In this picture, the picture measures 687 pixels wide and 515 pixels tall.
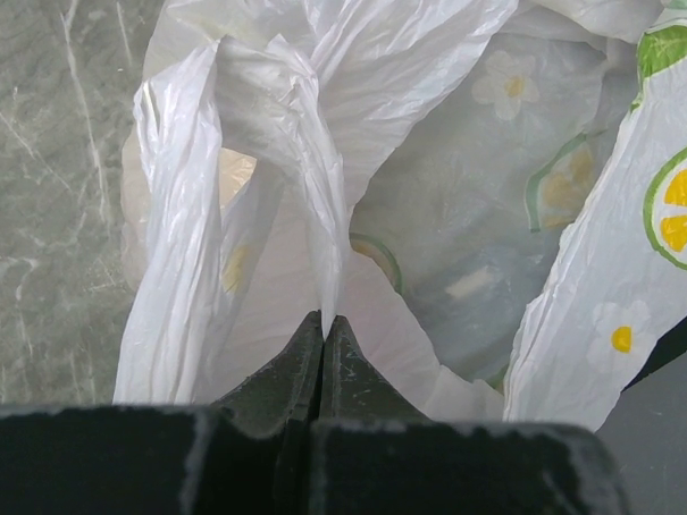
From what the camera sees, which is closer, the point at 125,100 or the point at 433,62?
the point at 433,62

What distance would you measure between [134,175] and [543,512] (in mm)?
278

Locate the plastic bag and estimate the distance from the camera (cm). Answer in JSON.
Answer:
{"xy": [404, 92], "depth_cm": 17.0}

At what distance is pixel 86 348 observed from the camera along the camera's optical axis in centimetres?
27.7

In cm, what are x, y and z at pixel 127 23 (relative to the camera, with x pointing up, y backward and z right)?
(12.7, -26.8, -11.7)

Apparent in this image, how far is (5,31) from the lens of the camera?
0.860ft

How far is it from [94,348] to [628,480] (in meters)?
0.348

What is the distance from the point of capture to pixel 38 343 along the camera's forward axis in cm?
27.4

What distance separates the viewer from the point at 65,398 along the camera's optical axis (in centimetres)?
27.8

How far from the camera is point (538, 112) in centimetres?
29.2

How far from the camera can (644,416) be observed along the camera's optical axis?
0.315 metres

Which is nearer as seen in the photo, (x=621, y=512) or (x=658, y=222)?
(x=621, y=512)

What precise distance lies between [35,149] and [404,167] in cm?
20.4

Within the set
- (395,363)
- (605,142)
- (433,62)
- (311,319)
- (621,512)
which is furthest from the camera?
(605,142)

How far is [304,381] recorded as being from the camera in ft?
0.300

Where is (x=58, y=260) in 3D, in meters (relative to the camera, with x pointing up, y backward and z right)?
(-0.002, -0.272, -0.158)

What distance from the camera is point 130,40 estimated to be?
26.9 centimetres

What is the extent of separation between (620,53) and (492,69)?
0.076 m
